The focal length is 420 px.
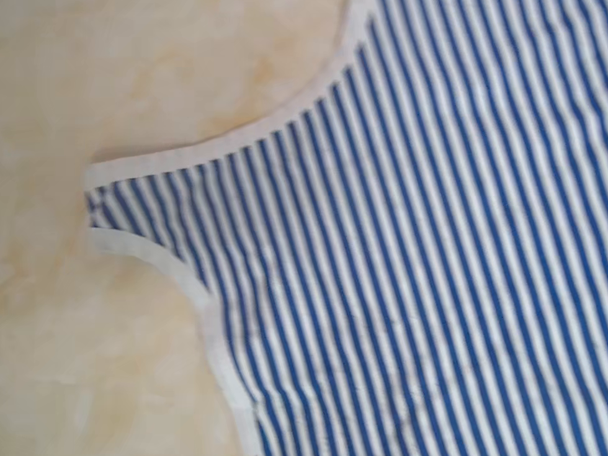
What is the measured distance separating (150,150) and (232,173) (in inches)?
2.04

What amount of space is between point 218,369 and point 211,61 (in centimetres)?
16.4

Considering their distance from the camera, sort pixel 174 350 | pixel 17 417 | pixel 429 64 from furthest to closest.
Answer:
pixel 17 417
pixel 174 350
pixel 429 64

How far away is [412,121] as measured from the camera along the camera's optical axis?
0.22 m

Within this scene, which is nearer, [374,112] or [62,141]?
[374,112]

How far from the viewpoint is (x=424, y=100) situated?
0.727 ft

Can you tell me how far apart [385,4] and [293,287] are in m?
0.15

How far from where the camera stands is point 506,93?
21.2 cm

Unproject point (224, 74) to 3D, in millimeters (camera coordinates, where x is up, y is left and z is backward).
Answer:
(81, 43, -251)

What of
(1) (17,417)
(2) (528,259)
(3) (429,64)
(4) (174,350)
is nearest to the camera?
(2) (528,259)

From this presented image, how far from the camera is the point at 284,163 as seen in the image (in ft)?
0.78

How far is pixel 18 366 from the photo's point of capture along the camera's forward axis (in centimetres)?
26.9

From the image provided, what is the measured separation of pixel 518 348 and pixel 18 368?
289mm

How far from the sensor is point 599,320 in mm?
191

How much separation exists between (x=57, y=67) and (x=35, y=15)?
3.4 centimetres

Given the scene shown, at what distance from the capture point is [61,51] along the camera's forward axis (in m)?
0.28

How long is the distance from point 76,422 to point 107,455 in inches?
1.03

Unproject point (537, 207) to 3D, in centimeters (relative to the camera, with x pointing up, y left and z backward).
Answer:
(1.0, -12.2, -20.3)

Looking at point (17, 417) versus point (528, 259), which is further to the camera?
point (17, 417)

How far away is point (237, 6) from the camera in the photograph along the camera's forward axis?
0.25 m

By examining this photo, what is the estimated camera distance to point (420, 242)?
0.22 meters

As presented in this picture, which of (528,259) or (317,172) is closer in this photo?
(528,259)

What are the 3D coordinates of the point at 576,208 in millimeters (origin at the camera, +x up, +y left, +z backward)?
(9, -140, -198)
